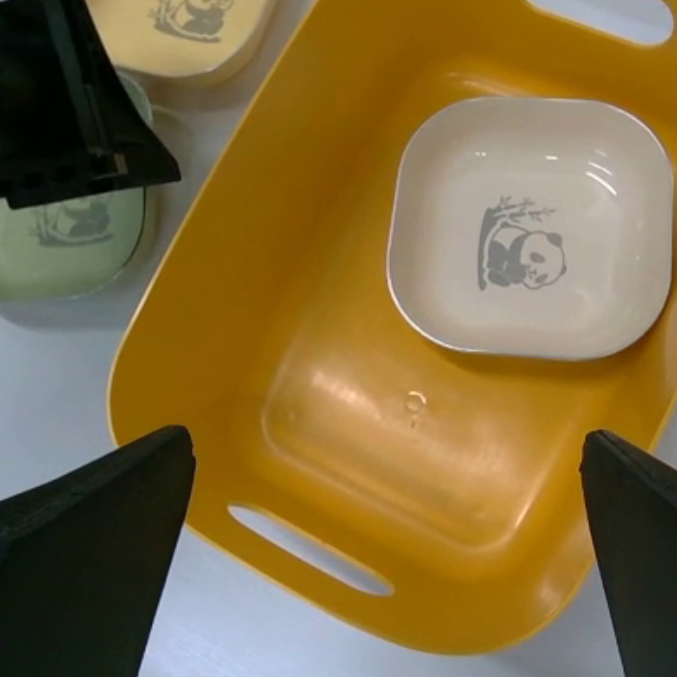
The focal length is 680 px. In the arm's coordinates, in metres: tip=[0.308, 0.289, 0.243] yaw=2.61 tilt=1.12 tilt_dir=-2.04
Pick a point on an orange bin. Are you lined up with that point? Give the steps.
Orange bin: at (419, 457)
Going straight down, the gripper lands at: (459, 494)
Gap right in the picture ≈ -0.021 m
Gap up in the picture ≈ 0.020 m
Picture right, in the arm's axes = (cos(yaw), sin(yaw)) = (cos(2.61), sin(2.61)) = (-0.862, 0.507)
Picture up, in the arm's axes = (-sin(yaw), cos(yaw)) = (-0.507, -0.862)
Move = gap right * picture right + gap up * picture up = -0.021 * (-0.862, 0.507) + 0.020 * (-0.507, -0.862) = (0.008, -0.028) m
Goal = tip + move = (0.308, 0.289) + (0.008, -0.028) = (0.316, 0.261) m
Distance to move = sqrt(0.008^2 + (-0.028)^2) = 0.029 m
Lined up (within 0.02 m)? 0.029 >= 0.02, so no
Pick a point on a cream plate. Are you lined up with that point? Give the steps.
Cream plate: at (530, 248)
Going straight down, the gripper lands at: (459, 494)
Gap right in the picture ≈ 0.042 m
Gap up in the picture ≈ 0.134 m
Picture right, in the arm's axes = (cos(yaw), sin(yaw)) = (cos(2.61), sin(2.61)) = (-0.862, 0.507)
Picture up, in the arm's axes = (-sin(yaw), cos(yaw)) = (-0.507, -0.862)
Move = gap right * picture right + gap up * picture up = 0.042 * (-0.862, 0.507) + 0.134 * (-0.507, -0.862) = (-0.104, -0.094) m
Goal = tip + move = (0.308, 0.289) + (-0.104, -0.094) = (0.204, 0.195) m
Distance to move = sqrt((-0.104)^2 + (-0.094)^2) = 0.140 m
Lined up (within 0.02 m)? 0.140 >= 0.02, so no
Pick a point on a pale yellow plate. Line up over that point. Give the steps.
Pale yellow plate: at (180, 11)
Going straight down, the gripper lands at: (459, 494)
Gap right in the picture ≈ -0.180 m
Gap up in the picture ≈ 0.315 m
Picture right, in the arm's axes = (cos(yaw), sin(yaw)) = (cos(2.61), sin(2.61)) = (-0.862, 0.507)
Picture up, in the arm's axes = (-sin(yaw), cos(yaw)) = (-0.507, -0.862)
Move = gap right * picture right + gap up * picture up = -0.180 * (-0.862, 0.507) + 0.315 * (-0.507, -0.862) = (-0.005, -0.363) m
Goal = tip + move = (0.308, 0.289) + (-0.005, -0.363) = (0.303, -0.074) m
Distance to move = sqrt((-0.005)^2 + (-0.363)^2) = 0.363 m
Lined up to begin with (within 0.02 m)? 0.363 >= 0.02, so no
